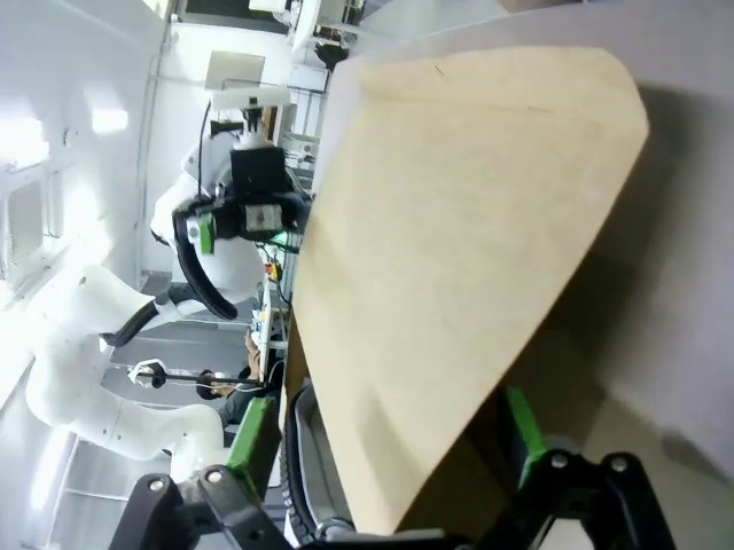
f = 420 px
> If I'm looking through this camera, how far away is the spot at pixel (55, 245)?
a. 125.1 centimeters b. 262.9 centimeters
b
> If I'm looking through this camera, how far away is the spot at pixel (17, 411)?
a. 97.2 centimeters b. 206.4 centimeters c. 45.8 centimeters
b
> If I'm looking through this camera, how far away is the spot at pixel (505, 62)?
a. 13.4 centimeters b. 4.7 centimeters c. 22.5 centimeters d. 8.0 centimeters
a
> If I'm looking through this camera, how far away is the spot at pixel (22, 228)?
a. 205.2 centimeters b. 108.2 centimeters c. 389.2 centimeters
a
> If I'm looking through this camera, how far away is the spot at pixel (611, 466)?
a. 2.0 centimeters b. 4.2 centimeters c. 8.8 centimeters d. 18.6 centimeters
c
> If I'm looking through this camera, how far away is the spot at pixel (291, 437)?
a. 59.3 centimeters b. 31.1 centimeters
b
